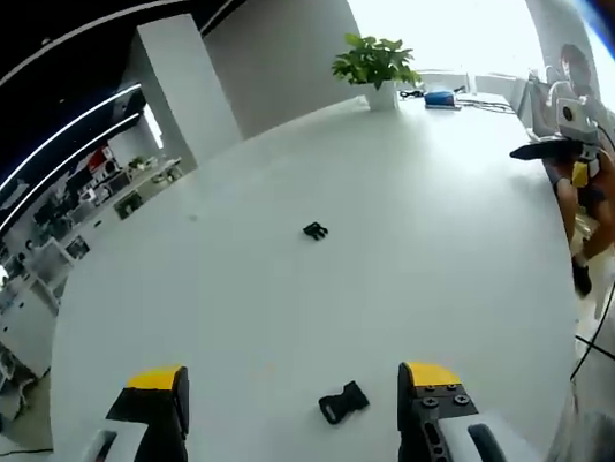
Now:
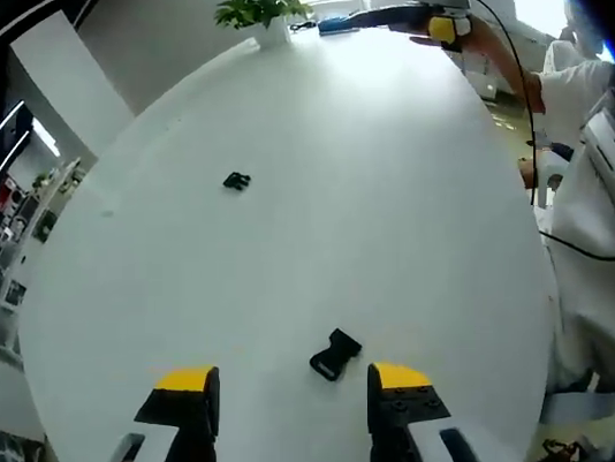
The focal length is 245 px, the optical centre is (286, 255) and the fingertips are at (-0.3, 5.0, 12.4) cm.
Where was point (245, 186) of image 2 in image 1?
[322, 237]
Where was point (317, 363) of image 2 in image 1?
[325, 405]
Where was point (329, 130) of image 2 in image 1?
[411, 205]
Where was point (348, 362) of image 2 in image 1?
[352, 412]
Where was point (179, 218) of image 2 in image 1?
[253, 247]
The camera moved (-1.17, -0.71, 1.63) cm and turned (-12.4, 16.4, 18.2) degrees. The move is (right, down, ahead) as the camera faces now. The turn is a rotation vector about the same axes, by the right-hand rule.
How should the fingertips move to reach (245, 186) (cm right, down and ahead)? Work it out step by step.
In image 1: (322, 237)
Lens distortion: too large to triangulate
Estimated depth ≈ 24.5 cm
Right of the camera ≈ -4.2 cm
Down from the camera ≈ -7.2 cm
From the fingertips = (right, down, depth) − fingertips = (-4.2, -7.2, 24.5) − (-0.3, 5.0, 12.4) = (-3.9, -12.2, 12.1) cm
Between the fingers? no
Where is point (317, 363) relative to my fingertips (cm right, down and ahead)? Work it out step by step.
In image 1: (325, 405)
Lens distortion: too large to triangulate
Estimated depth ≈ 13.4 cm
Right of the camera ≈ 1.8 cm
Down from the camera ≈ 6.4 cm
From the fingertips = (right, down, depth) − fingertips = (1.8, 6.4, 13.4) − (-0.3, 5.0, 12.4) = (2.1, 1.4, 1.0) cm
Between the fingers? maybe
